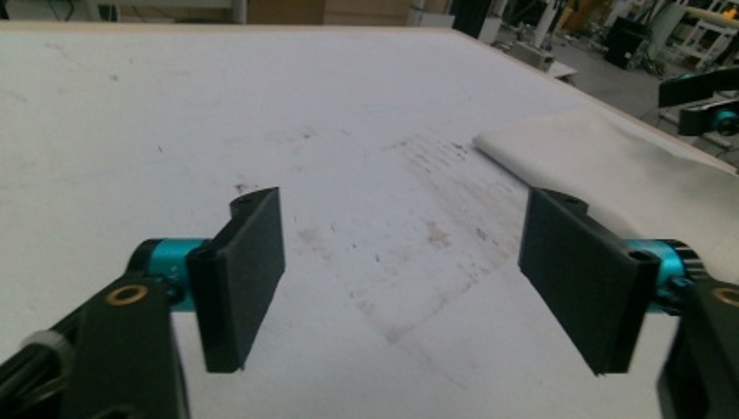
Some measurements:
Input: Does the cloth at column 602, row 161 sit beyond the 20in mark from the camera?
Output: nope
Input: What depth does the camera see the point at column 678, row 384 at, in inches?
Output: 2.6in
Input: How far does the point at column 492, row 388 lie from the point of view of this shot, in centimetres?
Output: 15.7cm
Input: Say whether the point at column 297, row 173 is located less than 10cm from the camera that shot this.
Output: nope
